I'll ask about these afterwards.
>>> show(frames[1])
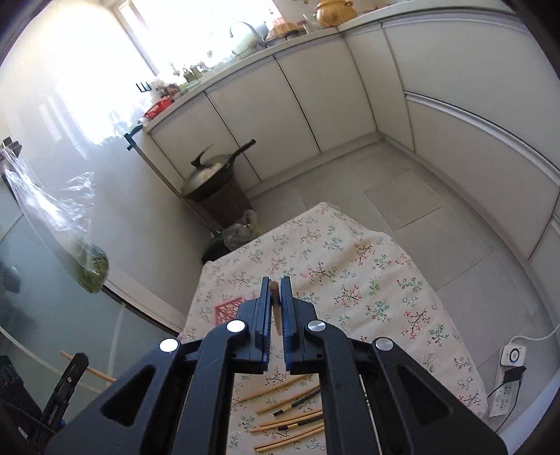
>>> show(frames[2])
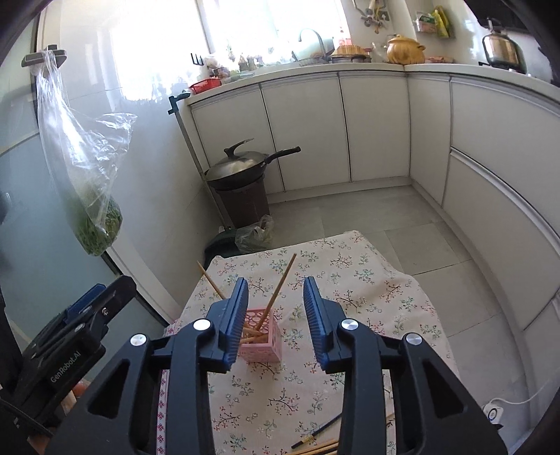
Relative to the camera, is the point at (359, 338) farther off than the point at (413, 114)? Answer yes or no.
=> no
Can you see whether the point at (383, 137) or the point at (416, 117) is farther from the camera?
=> the point at (383, 137)
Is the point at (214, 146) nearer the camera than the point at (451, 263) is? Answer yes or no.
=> no
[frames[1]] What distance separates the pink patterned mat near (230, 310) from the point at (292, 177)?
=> 107.3 centimetres
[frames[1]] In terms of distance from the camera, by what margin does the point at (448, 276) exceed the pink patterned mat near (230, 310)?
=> 11.4 centimetres
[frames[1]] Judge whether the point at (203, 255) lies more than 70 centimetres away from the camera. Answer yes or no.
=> yes
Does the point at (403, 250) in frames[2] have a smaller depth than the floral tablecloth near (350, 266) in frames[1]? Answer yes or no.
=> no
